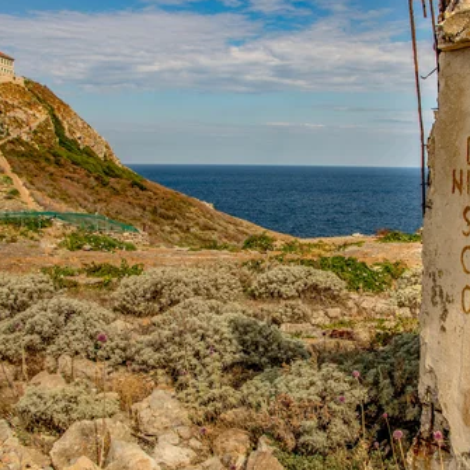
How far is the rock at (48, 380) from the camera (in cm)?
634.6
